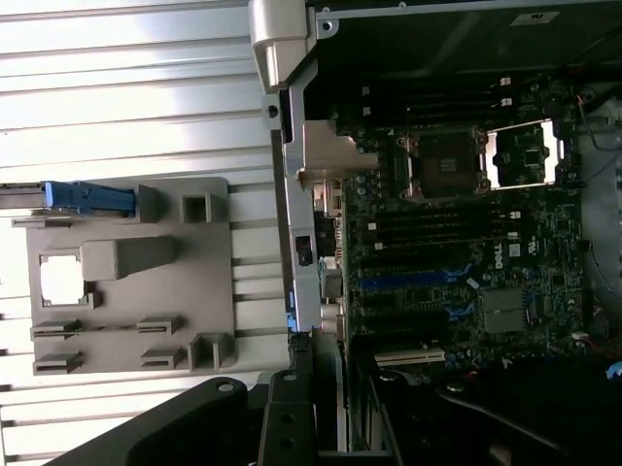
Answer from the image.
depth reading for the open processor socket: 0.40m
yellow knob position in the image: Not in this picture
